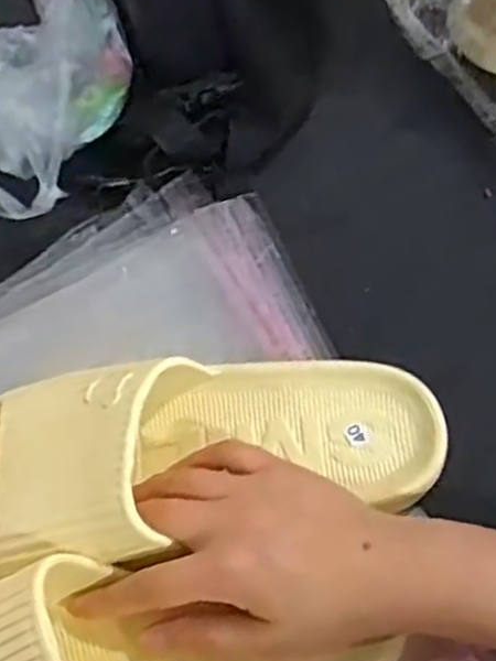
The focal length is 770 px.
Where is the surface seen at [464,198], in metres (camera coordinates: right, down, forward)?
(0.130, -0.078, 0.463)

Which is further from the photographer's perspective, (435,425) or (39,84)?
(39,84)

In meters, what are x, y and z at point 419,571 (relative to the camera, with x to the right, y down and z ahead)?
(0.072, 0.102, 0.312)

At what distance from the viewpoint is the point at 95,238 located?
46.5 cm

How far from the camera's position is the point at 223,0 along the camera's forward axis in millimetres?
525

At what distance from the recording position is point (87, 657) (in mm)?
348

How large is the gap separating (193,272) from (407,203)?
0.459 feet

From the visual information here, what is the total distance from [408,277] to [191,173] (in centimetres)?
14.3

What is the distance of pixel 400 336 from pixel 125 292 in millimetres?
157

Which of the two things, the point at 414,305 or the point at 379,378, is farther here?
the point at 414,305

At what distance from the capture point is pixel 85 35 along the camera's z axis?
19.15 inches

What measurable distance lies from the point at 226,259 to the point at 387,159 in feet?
0.445

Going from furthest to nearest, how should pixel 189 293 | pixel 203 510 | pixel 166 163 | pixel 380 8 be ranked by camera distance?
pixel 380 8
pixel 166 163
pixel 189 293
pixel 203 510

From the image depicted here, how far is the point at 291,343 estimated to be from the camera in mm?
419

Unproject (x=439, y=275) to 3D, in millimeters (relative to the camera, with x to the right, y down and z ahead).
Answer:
(110, -31, 443)

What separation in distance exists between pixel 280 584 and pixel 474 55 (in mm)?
372

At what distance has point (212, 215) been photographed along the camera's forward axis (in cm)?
42.4

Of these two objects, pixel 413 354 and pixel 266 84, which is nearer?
pixel 413 354

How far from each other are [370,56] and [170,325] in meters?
0.229

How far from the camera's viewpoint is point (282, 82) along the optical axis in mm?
522

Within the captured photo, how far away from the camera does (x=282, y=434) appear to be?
0.395m

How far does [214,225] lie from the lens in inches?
16.71

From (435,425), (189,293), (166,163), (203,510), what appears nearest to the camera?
(203,510)
